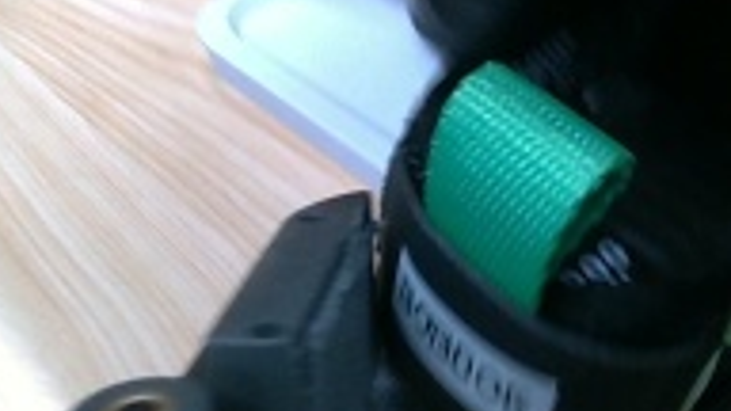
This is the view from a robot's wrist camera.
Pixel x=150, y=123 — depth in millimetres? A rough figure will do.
Approximately 259 mm
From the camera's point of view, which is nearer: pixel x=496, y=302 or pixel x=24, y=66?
Pixel x=496, y=302
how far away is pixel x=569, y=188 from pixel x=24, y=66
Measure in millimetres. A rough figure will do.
Approximately 245 mm
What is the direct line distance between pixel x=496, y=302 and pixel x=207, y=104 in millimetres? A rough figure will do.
Approximately 185 mm
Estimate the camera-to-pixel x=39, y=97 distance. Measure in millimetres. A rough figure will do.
Approximately 278 mm
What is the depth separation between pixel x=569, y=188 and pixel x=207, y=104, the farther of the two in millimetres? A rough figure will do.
Approximately 171 mm
